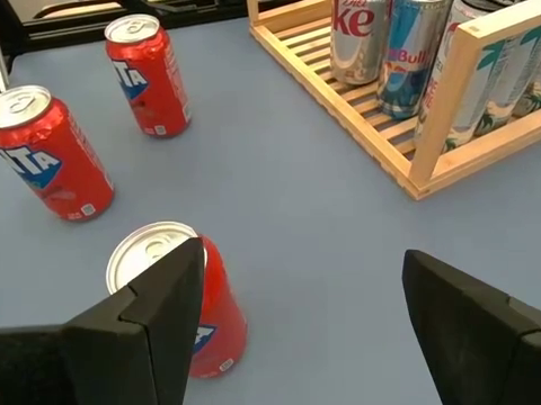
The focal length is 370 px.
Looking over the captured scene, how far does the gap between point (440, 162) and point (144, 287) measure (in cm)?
34.3

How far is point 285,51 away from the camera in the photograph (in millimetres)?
519

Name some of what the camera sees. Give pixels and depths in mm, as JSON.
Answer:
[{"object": "mid-table can", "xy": [221, 304], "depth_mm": 208}]

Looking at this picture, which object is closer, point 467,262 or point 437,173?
point 467,262

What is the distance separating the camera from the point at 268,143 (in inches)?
16.79

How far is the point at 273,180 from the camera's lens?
38.9 centimetres

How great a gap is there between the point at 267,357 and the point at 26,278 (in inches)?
9.14

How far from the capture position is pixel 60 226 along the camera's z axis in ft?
1.216

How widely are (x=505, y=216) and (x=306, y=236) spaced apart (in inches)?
7.45

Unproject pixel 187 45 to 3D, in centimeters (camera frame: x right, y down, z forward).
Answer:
(-13.0, -24.7, 58.1)

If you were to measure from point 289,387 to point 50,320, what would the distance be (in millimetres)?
206

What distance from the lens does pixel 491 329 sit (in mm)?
75

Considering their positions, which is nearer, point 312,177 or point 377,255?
point 377,255

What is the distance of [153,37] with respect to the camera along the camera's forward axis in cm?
35.7

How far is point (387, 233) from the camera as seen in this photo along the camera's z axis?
338 millimetres

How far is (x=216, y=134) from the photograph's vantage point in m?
0.443

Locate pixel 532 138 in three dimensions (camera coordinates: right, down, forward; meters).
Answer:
(0.281, -0.068, 0.386)

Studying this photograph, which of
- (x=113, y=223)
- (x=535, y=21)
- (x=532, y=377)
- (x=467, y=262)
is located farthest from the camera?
(x=113, y=223)
